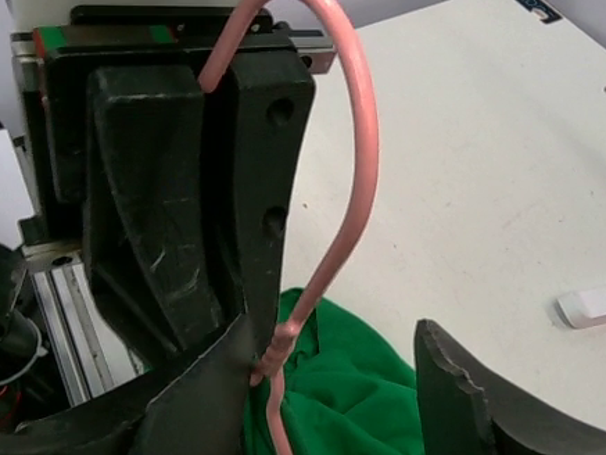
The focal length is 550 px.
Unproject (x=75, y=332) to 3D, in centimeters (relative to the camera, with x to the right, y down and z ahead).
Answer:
(-21.1, 9.8, 52.0)

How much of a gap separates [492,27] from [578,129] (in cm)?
22.0

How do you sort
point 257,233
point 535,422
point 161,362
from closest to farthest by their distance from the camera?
point 535,422 → point 257,233 → point 161,362

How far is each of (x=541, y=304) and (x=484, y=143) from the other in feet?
0.718

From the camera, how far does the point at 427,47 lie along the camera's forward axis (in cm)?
74.7

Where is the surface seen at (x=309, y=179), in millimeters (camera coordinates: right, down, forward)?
(9, -52, 609)

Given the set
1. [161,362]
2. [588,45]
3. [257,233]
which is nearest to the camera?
[257,233]

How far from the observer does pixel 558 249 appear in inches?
21.14

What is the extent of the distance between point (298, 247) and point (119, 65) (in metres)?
0.433

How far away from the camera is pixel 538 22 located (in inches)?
30.49

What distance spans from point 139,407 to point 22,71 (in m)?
0.081

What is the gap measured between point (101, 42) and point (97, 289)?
0.292 ft

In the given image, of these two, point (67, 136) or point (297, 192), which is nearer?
point (67, 136)

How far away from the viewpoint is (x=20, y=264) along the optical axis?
1.395 ft

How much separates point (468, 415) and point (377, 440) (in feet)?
1.137

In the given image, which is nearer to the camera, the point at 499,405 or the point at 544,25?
the point at 499,405

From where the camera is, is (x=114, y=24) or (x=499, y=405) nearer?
(x=499, y=405)

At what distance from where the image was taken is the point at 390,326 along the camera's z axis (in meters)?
0.494

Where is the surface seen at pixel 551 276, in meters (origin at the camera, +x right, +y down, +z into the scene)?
(0.247, 0.048, 0.517)

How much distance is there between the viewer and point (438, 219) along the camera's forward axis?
56.7 cm

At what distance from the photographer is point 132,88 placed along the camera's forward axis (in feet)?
0.397

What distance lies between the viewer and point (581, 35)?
0.753 m

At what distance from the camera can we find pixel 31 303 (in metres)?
0.529
